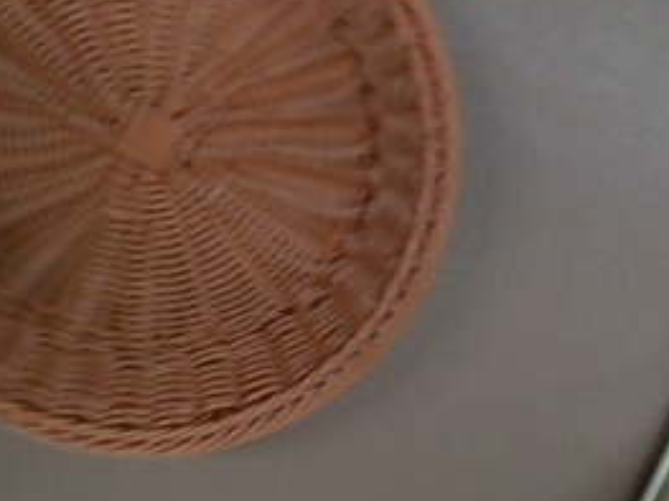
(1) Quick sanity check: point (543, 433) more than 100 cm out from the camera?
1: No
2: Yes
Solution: 1
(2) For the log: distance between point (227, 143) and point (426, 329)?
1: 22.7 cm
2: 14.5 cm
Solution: 2
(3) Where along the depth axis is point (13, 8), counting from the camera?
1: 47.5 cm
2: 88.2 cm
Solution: 1
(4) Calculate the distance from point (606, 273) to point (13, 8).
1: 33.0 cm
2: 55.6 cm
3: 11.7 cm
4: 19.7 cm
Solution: 1
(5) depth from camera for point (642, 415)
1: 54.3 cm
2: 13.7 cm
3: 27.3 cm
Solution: 1
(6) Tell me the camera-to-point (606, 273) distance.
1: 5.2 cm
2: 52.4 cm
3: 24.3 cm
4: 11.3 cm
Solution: 2
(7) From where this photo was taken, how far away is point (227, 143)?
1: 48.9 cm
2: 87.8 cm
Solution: 1
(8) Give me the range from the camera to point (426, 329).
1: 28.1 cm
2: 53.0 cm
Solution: 2
